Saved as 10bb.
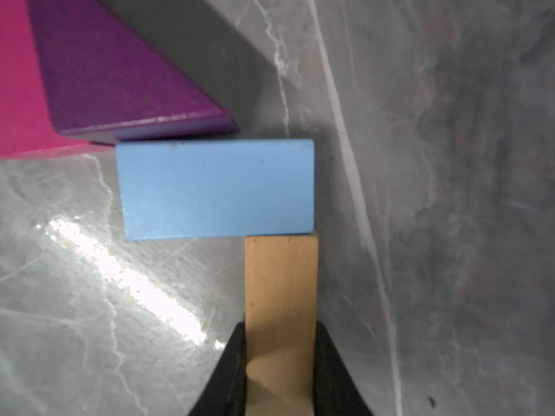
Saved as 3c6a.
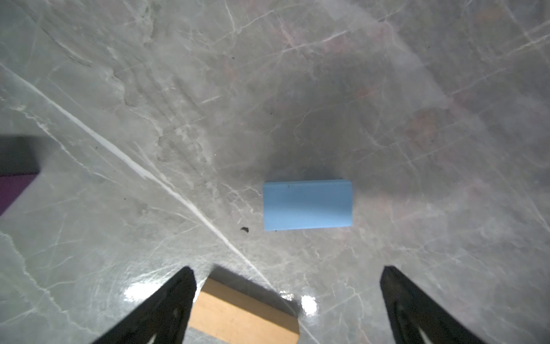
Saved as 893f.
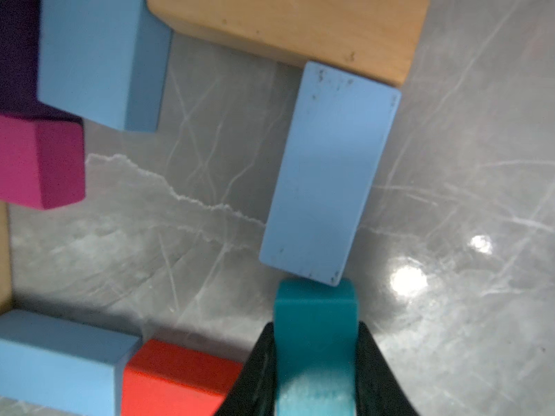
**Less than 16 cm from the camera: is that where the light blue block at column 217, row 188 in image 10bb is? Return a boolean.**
true

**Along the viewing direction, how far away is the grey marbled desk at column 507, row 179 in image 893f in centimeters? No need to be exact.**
7 cm

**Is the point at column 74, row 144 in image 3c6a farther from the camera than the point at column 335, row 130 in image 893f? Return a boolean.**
true

